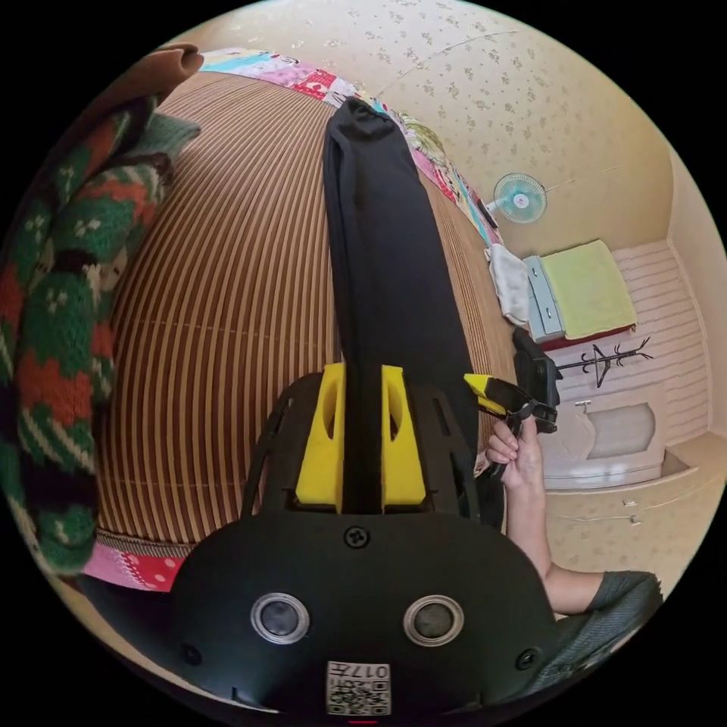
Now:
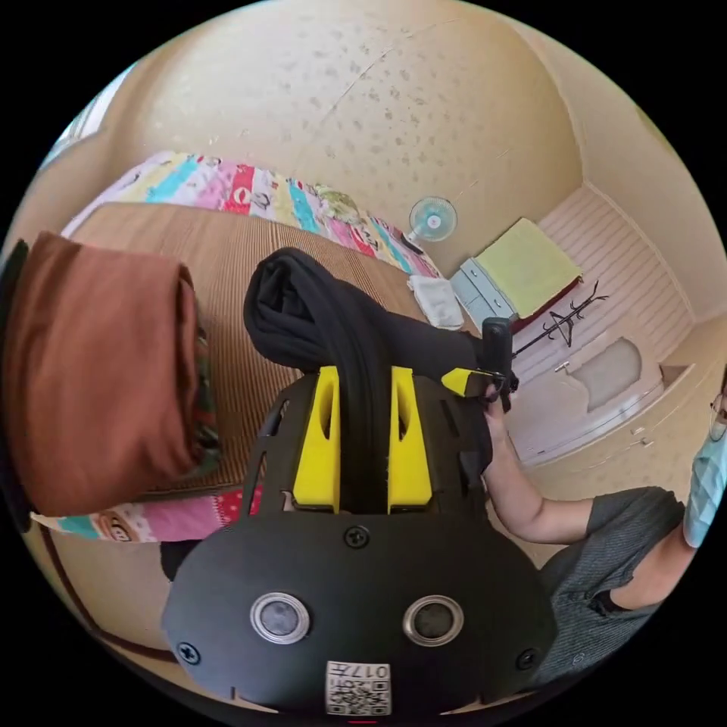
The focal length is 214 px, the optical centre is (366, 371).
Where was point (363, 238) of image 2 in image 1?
[446, 183]
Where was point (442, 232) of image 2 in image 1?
[525, 216]
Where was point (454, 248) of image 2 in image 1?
[525, 238]
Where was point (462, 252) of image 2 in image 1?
[530, 246]
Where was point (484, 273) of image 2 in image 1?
[545, 276]
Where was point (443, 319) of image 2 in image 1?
[514, 307]
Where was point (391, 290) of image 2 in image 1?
[472, 249]
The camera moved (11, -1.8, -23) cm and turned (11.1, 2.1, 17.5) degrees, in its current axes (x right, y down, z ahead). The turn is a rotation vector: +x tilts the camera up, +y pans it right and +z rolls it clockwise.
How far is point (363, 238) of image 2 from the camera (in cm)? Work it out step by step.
Same point in image 1: (446, 183)
Lens distortion: too large to triangulate
Depth by eye ≈ 118.5 cm
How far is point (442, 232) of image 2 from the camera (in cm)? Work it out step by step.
Same point in image 1: (525, 216)
Lens distortion: too large to triangulate
Depth by eye ≈ 158.2 cm
